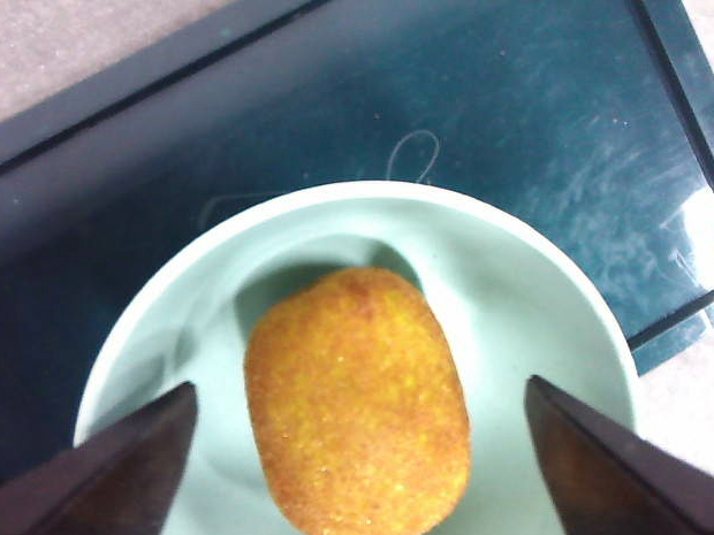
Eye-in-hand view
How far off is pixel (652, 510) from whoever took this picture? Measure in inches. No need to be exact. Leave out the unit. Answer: 3
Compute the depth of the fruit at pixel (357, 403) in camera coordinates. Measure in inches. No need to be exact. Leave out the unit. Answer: 5
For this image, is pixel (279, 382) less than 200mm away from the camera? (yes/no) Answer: yes
